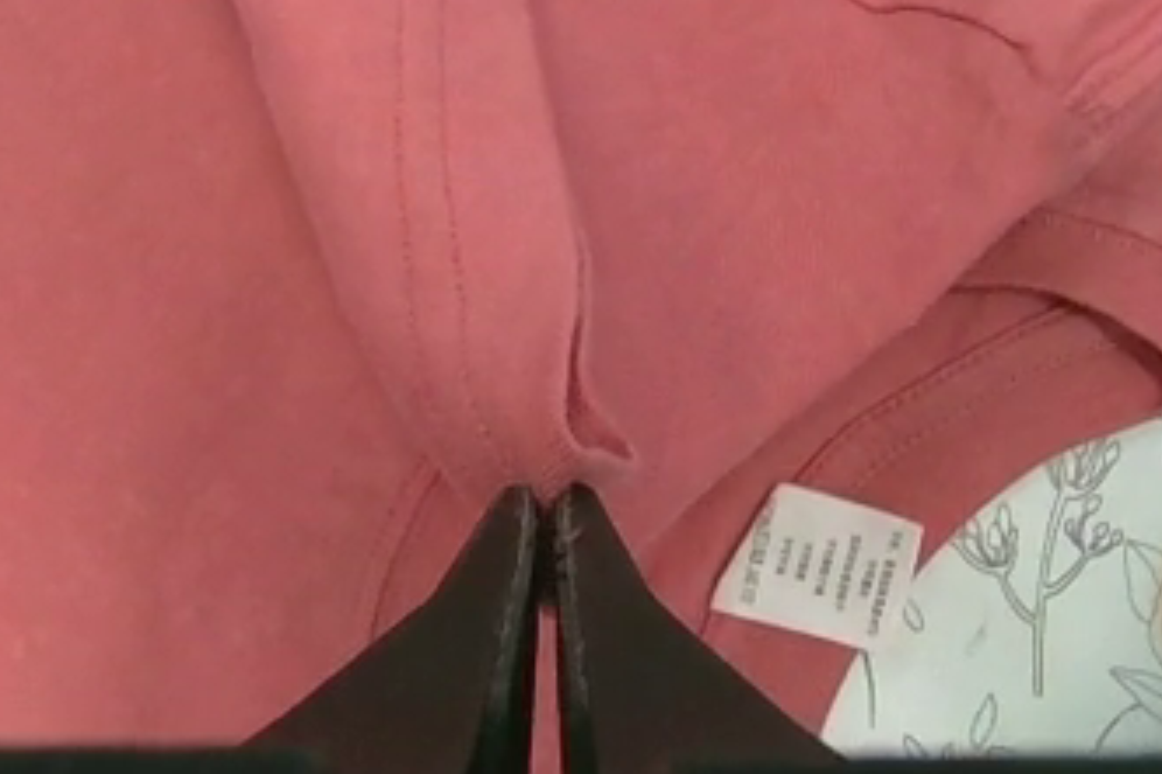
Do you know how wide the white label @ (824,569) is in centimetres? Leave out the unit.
3.1

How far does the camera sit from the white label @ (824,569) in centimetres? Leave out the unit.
25.6

